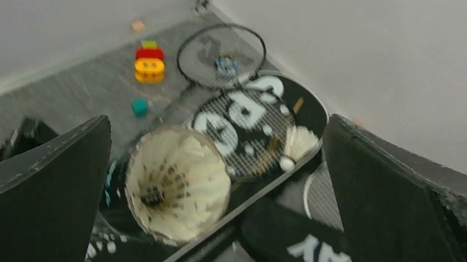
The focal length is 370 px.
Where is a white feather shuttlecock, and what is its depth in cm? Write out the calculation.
Position in the image: (177, 178)
Endpoints: (151, 133), (202, 233)
Apparent size = sqrt((202 - 151)^2 + (233 - 133)^2) = 112 px
Real size ≈ 6.7 cm
Distance = focal length * real size / apparent size = 370 * 6.7 / 112 = 22.1 cm
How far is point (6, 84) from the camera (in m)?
0.776
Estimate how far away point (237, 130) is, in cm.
76.3
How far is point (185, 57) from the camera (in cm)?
88.7
